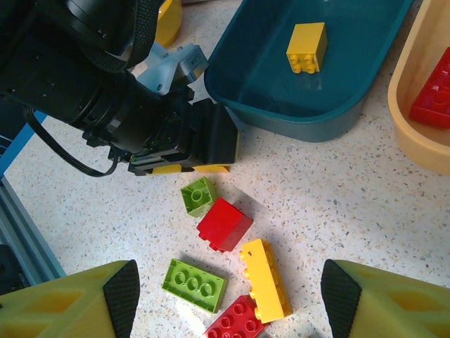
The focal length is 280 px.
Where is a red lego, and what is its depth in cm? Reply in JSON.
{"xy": [223, 225], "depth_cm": 25.6}
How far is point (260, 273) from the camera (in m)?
0.23
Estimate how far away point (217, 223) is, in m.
0.26
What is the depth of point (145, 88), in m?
0.22
